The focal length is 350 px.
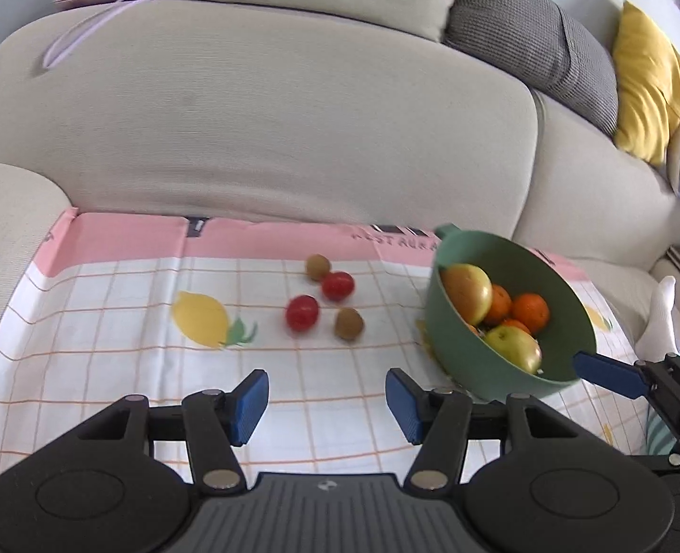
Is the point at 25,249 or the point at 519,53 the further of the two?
the point at 519,53

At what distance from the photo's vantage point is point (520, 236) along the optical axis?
60.7cm

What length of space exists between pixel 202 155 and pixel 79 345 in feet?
0.893

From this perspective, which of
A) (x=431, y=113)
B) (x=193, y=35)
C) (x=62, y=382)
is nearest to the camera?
(x=62, y=382)

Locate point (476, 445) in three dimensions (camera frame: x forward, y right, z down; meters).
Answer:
(0.261, 0.118, 0.142)

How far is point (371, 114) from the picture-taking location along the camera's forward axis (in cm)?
43.8

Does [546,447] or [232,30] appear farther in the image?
[232,30]

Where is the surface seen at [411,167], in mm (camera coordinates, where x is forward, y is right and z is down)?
(484, 102, -157)

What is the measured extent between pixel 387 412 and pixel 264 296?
0.512 ft

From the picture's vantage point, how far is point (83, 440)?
58mm

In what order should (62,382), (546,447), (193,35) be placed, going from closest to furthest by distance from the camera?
(546,447), (62,382), (193,35)

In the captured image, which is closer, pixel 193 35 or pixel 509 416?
pixel 509 416

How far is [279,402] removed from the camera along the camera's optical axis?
0.832ft

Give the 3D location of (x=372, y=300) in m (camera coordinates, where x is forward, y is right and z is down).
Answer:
(0.358, 0.033, 0.024)

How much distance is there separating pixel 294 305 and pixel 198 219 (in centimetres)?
21.0

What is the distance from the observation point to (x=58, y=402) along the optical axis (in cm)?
20.2

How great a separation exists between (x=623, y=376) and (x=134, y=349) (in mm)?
347

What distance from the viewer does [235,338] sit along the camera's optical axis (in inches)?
11.25

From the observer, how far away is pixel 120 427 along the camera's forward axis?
73 mm

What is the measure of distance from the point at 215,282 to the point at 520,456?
0.312 m

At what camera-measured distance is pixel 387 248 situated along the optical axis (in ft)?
1.425

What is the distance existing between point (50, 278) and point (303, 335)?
12.06 inches

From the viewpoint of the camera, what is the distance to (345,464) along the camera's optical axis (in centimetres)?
23.1
